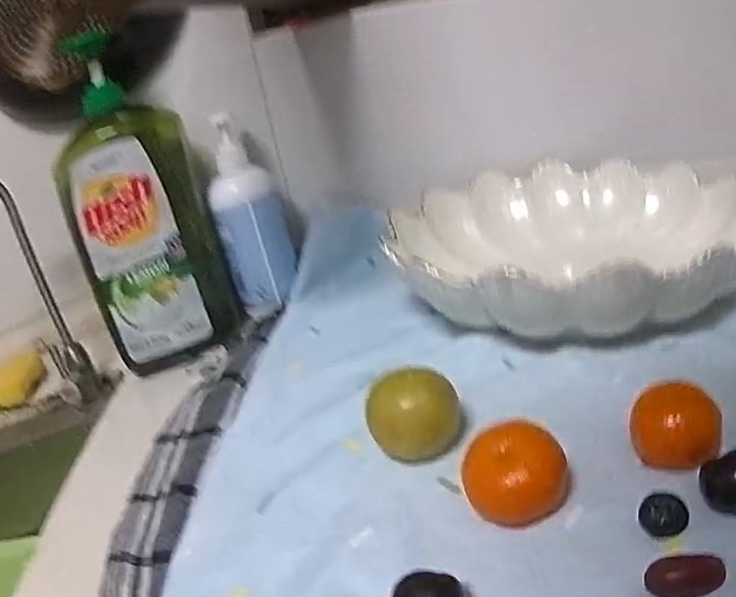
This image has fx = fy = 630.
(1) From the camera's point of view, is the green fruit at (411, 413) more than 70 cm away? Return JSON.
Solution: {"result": false}
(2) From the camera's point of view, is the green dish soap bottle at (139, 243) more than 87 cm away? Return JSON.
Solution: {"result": false}
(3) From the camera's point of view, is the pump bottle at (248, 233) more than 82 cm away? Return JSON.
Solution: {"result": false}
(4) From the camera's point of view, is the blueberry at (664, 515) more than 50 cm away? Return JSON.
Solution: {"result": false}
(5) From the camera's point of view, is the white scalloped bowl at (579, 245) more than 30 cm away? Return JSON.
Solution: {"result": true}
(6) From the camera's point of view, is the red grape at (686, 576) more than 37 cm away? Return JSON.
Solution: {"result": false}
